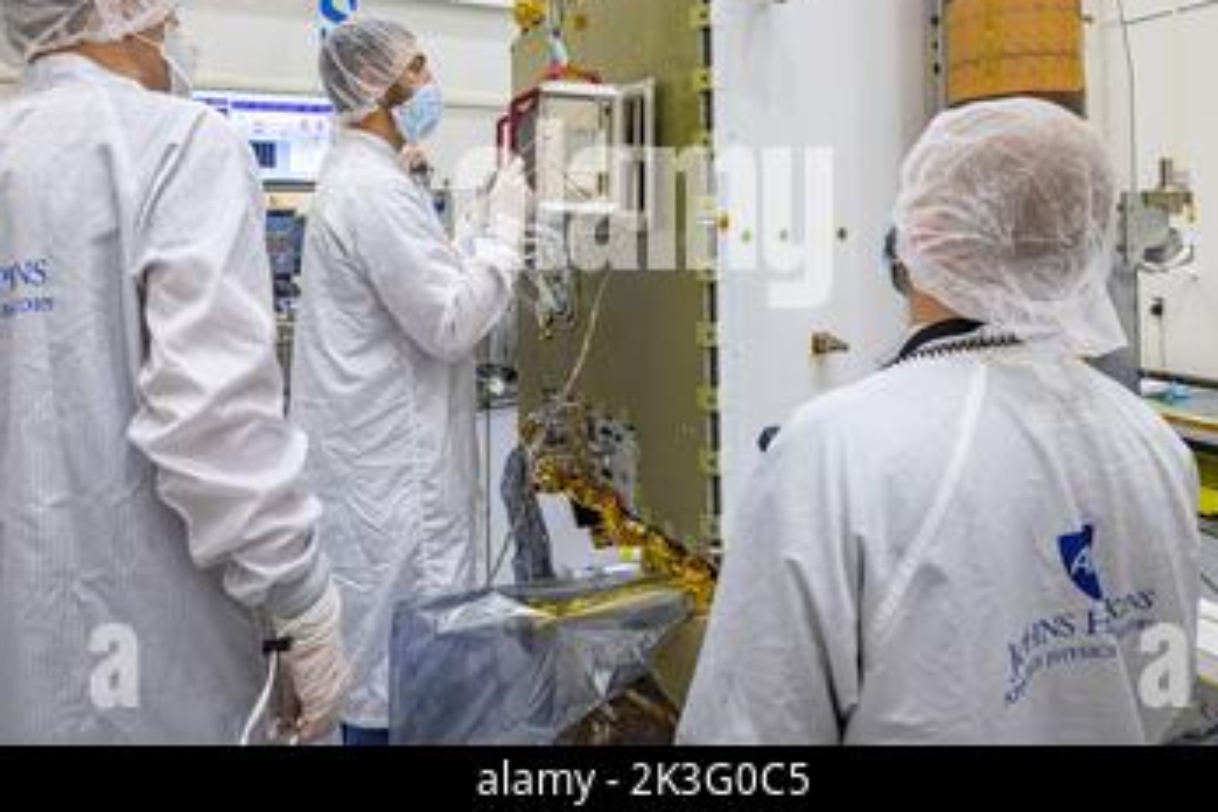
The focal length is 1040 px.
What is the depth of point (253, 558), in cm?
137.6
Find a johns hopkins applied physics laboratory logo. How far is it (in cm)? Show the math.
Pixel: (1097, 628)
Endpoints: (1034, 617), (1188, 659)
Apparent size = sqrt((1188 - 1034)^2 + (659 - 617)^2) = 160 px
Real size ≈ 19.0 cm
Distance = focal length * real size / apparent size = 1040 * 19.0 / 160 = 123.5 cm
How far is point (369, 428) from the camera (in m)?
2.066
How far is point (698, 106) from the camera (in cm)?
190.9
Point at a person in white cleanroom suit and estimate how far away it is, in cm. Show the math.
Pixel: (397, 351)
Endpoints: (383, 736), (390, 22)
Apparent size = sqrt((390 - 383)^2 + (736 - 22)^2) = 714 px
Real size ≈ 143.7 cm
Distance = focal length * real size / apparent size = 1040 * 143.7 / 714 = 209.3 cm
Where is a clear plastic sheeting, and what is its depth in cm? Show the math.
Pixel: (523, 659)
Endpoints: (393, 694), (687, 614)
Apparent size = sqrt((687 - 393)^2 + (694 - 614)^2) = 305 px
Real size ≈ 51.4 cm
Distance = focal length * real size / apparent size = 1040 * 51.4 / 305 = 175.3 cm
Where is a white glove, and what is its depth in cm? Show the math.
Pixel: (313, 670)
Endpoints: (306, 740), (330, 582)
Apparent size = sqrt((330 - 306)^2 + (740 - 582)^2) = 160 px
Real size ≈ 22.8 cm
Distance = focal length * real size / apparent size = 1040 * 22.8 / 160 = 148.2 cm
